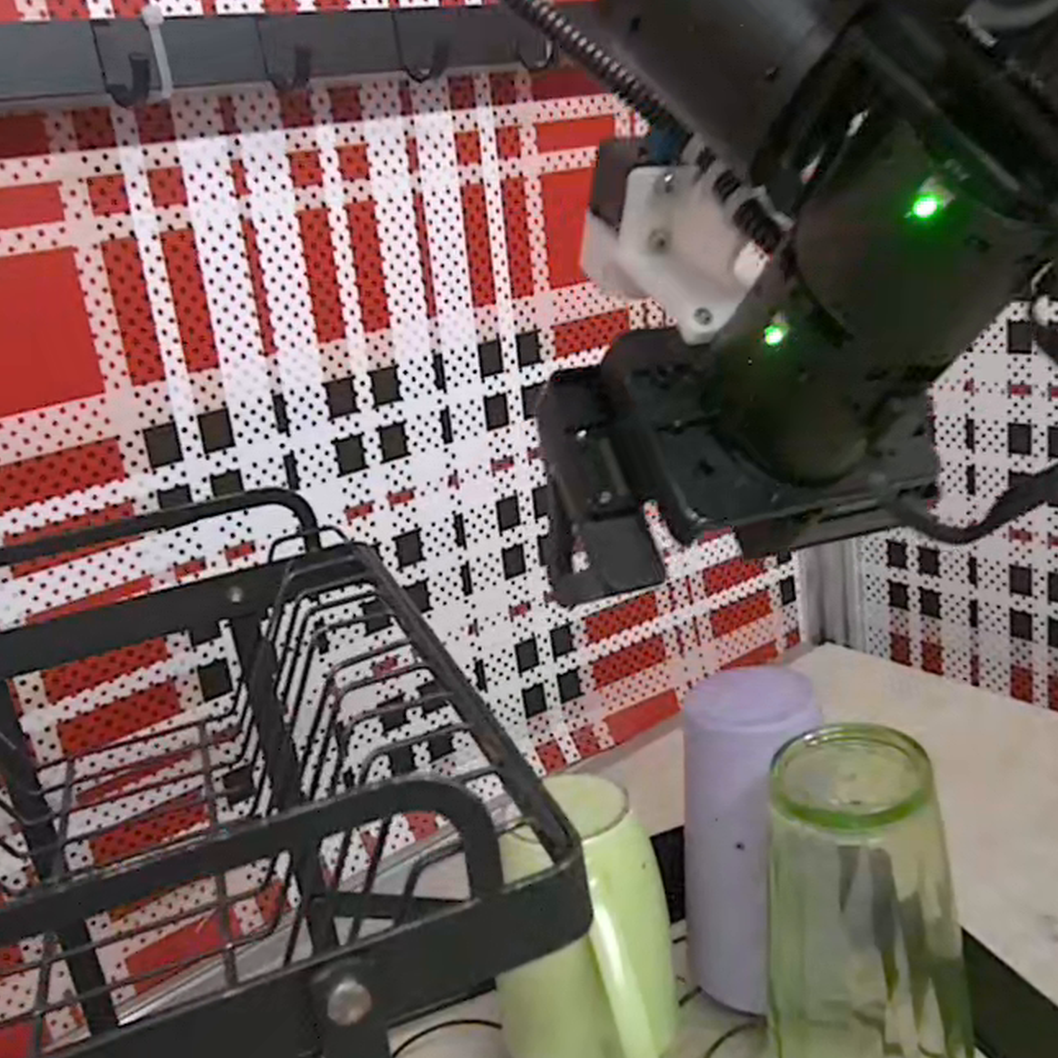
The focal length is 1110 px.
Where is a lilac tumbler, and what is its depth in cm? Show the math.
Location: (750, 705)
Endpoints: (701, 988), (761, 666)
Span in pixels = √((761 − 701)² + (988 − 666)²) = 328 px
Actual span ≈ 14.6 cm
Depth = focal length × actual span ÷ span in pixels = 1110 × 14.6 ÷ 328 = 49.4 cm
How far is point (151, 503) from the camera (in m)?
0.610
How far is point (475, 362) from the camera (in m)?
0.722
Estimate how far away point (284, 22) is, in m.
0.551
